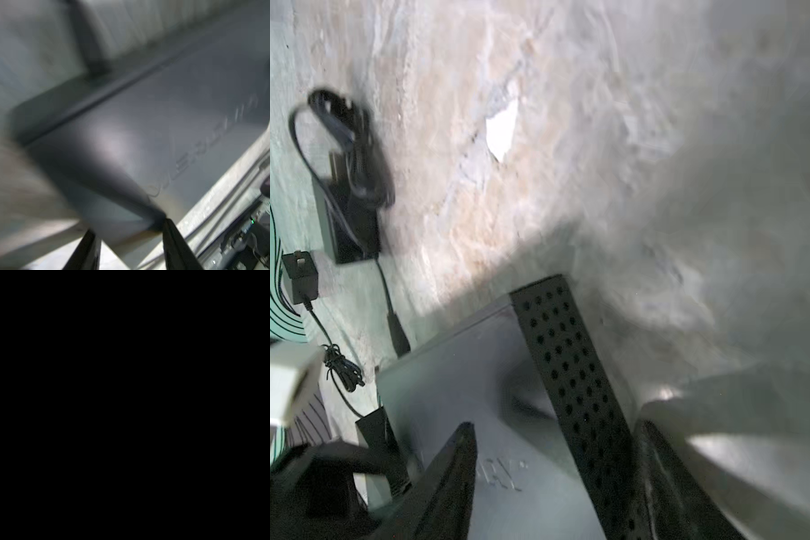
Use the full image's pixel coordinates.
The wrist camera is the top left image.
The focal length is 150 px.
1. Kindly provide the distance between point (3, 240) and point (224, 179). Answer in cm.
23.4
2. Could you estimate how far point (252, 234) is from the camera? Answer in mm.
385
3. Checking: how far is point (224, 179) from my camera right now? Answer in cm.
21.1
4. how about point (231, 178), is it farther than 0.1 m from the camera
yes
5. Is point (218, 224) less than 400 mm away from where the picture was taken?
yes
